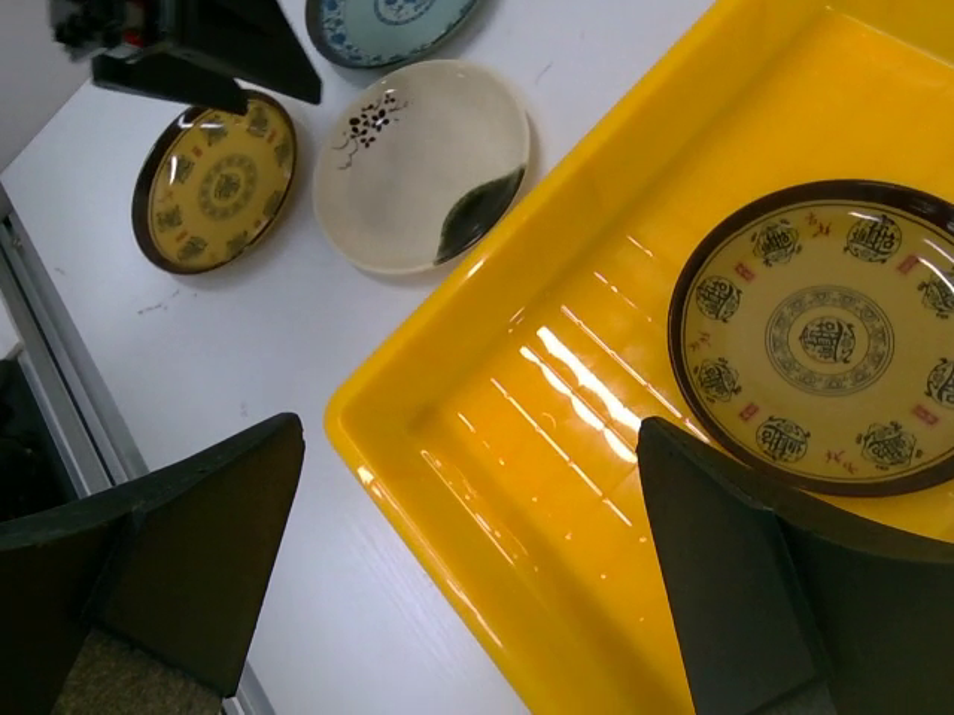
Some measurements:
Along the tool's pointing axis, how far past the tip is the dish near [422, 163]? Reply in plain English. Along where the gripper points, the separation between its tips and the dish near [422, 163] is 0.265 m.
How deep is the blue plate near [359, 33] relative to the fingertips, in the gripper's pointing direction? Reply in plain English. In the pointing direction, the distance still to close between the jaws and the blue plate near [359, 33] is 0.379 m.
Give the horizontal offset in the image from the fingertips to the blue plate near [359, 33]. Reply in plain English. For the fingers to line up with the blue plate near [359, 33], the hand should shift 0.094 m to the left.
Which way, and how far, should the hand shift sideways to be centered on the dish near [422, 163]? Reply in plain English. Relative to the jaws, the side-to-side position of the dish near [422, 163] is 0.041 m to the left.
